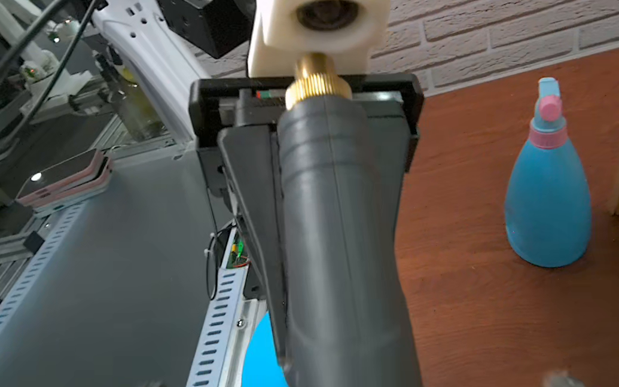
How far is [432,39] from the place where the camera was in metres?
0.699

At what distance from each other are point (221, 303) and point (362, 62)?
18.23 inches

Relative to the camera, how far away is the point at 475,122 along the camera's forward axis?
0.597m

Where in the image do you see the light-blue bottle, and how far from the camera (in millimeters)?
[546, 200], 356 millimeters

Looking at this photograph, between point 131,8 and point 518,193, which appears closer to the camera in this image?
point 518,193

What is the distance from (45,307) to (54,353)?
10.6 centimetres

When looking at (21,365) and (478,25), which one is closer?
(21,365)

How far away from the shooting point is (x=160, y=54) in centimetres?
44.8

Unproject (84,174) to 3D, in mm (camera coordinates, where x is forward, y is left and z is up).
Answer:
(864, 437, 37)

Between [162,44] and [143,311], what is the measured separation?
0.334m

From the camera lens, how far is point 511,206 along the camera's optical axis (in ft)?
1.313

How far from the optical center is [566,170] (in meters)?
0.339

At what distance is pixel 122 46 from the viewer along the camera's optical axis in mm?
455

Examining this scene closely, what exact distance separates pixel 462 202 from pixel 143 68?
403mm

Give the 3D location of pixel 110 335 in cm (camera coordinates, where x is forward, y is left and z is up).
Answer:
(58.1, 25.7, -17.3)

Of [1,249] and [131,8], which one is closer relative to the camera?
[131,8]

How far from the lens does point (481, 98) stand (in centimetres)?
63.0

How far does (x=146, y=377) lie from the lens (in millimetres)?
512
